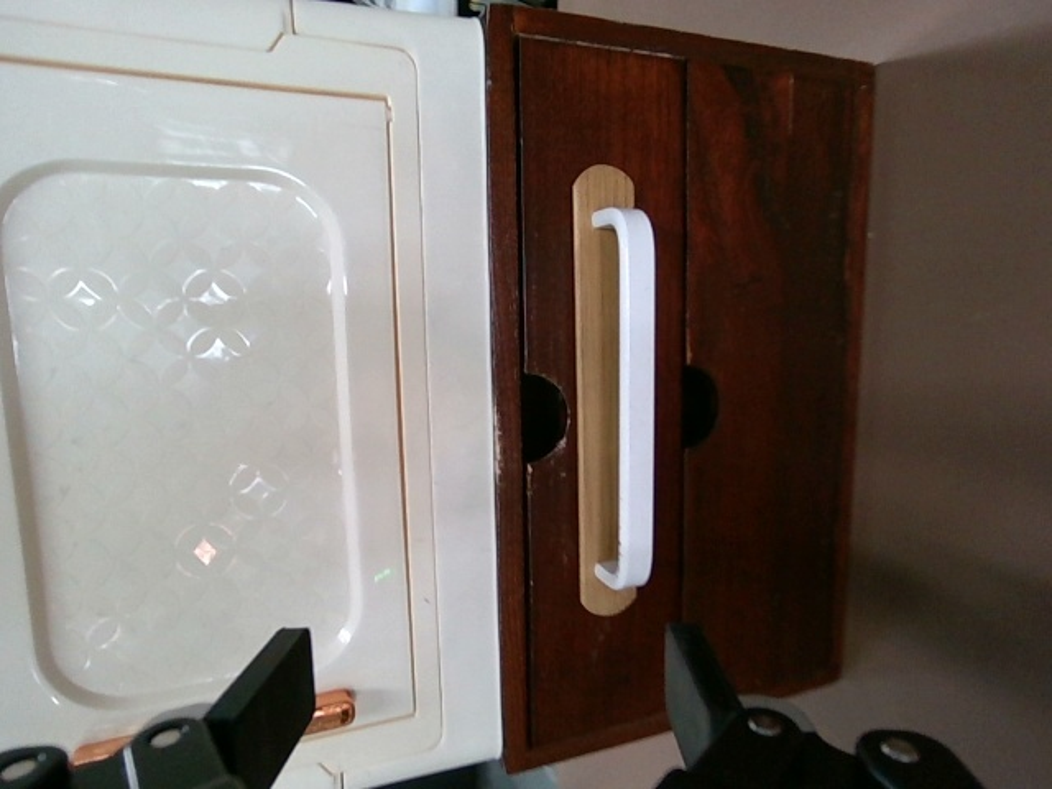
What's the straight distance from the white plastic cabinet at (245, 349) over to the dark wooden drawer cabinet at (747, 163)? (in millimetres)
238
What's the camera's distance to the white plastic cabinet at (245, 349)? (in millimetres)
247
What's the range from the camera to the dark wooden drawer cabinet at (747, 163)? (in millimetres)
300
